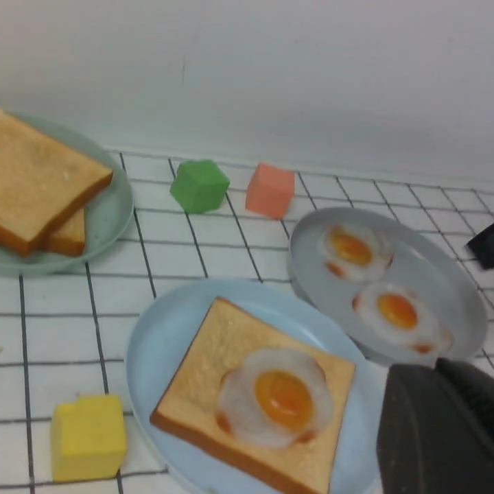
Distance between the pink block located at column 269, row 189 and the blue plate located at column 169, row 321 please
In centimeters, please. 18.6
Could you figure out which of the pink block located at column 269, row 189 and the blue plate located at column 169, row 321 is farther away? pink block
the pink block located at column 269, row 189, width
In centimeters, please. 4.3
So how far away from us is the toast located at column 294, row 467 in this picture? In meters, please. 0.376
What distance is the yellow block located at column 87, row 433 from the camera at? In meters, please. 0.339
